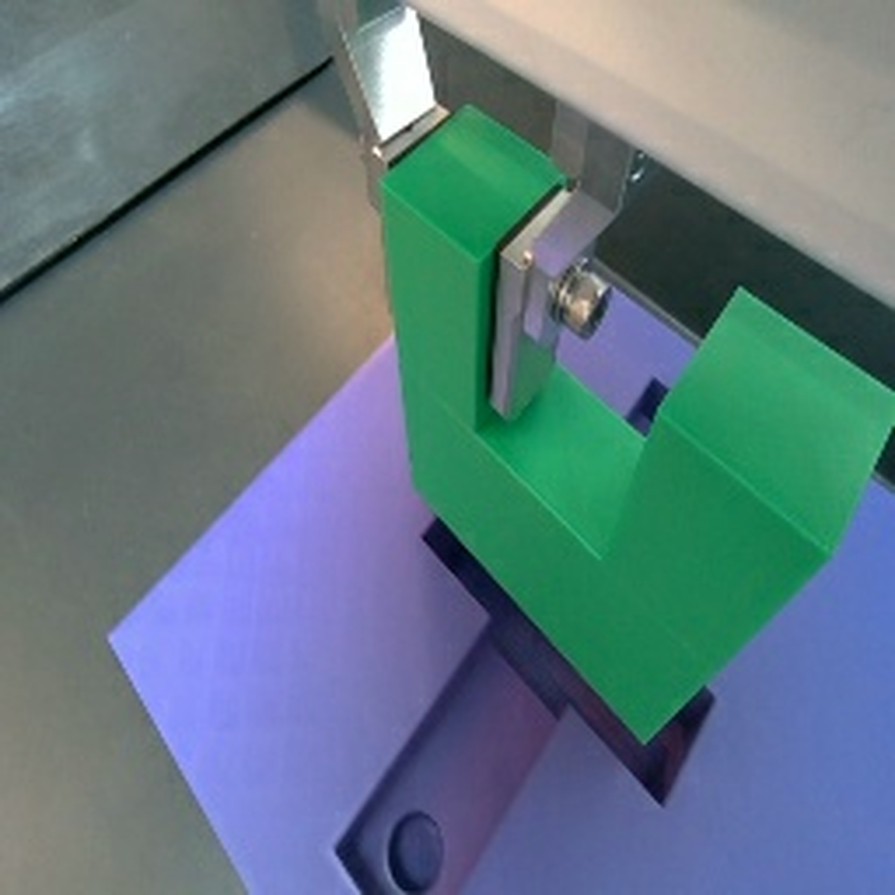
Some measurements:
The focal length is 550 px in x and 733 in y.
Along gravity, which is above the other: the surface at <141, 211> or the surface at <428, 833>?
the surface at <428, 833>
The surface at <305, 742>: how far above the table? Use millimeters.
52 mm
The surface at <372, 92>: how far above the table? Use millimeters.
168 mm
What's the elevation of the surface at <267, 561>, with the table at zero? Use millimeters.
53 mm
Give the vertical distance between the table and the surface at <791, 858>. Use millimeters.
51 mm
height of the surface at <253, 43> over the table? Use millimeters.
25 mm
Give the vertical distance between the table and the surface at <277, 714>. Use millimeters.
52 mm
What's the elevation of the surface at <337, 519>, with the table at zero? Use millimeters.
52 mm
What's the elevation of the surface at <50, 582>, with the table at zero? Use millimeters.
0 mm
